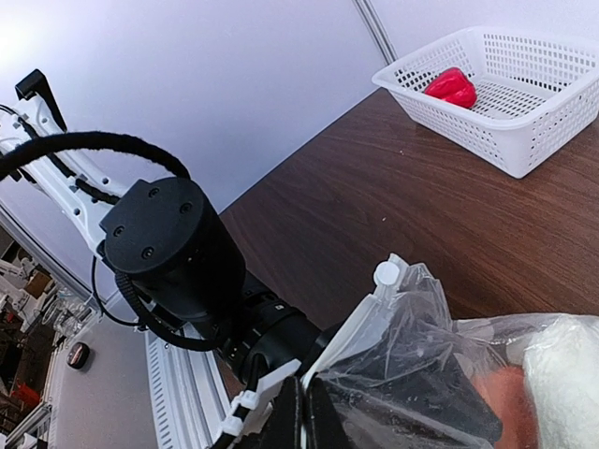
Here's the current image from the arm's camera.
How much distance separates the camera from the point at column 518, row 69? No need to be exact.
0.42 m

Which is farther away in this picture, the point at column 338, row 44 or the point at column 496, row 95?
the point at column 338, row 44

Do you think the point at column 569, row 282 or the point at column 72, row 11 is closer to the camera?
the point at column 569, row 282

Give me the range from the camera to the point at column 530, row 247. No need to be exact.
0.26 m

Please report the distance between the lens and the point at column 180, row 264. No need to be exact.
0.12 m

So how far is the point at column 496, row 95 from the point at column 72, row 11? No need to be exact.
0.84 m

